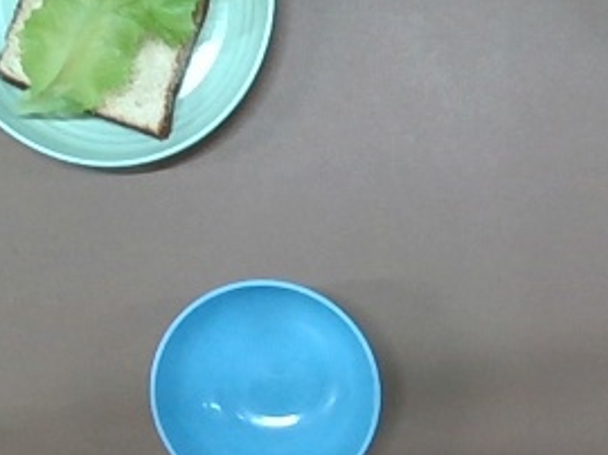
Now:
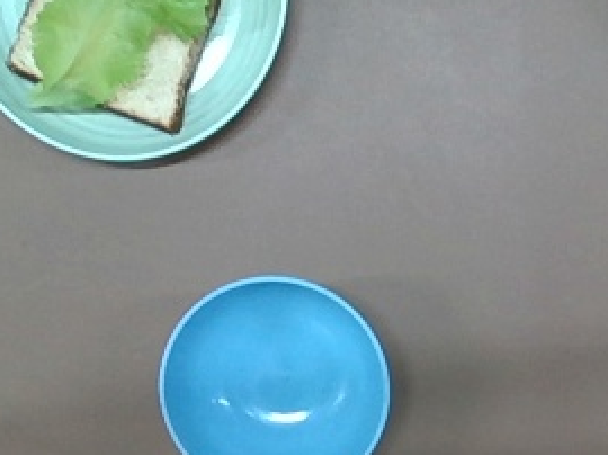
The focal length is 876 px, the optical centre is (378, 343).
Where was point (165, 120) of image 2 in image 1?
[154, 125]
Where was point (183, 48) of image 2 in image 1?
[171, 53]
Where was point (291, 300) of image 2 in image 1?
[281, 304]
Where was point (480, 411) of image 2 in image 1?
[472, 412]
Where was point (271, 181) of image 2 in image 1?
[260, 185]
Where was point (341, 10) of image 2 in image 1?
[328, 14]
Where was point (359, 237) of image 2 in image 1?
[349, 240]
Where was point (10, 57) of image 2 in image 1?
out of view
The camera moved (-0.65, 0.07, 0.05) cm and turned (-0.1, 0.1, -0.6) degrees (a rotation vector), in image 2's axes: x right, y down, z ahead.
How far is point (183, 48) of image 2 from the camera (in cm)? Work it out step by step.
In image 1: (171, 53)
Lens distortion: small
Corrected for the turn = (171, 53) rotated by (0.1, -0.1, 0.6) degrees = (172, 49)
Disparity in x = 172 - 183 = -11 px
Pixels from centre = 172 - 378 = -206 px
Depth = (focal length · move right - pixels from centre · move ahead) / disparity = (876 · (-0.65) - (-206) · 0.05) / (-11) = (-569.4 - (-10.3)) / (-11) = -559.1 / (-11) = 50.8 cm
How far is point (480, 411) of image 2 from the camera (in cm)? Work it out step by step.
In image 1: (472, 412)
Lens distortion: small
Corrected for the turn = (472, 412) rotated by (0.1, -0.1, 0.6) degrees = (470, 411)
Disparity in x = 470 - 480 = -10 px
Pixels from centre = 470 - 378 = 92 px
Depth = (focal length · move right - pixels from centre · move ahead) / disparity = (876 · (-0.65) - 92 · 0.05) / (-10) = (-569.4 - 4.6) / (-10) = -574 / (-10) = 57.4 cm
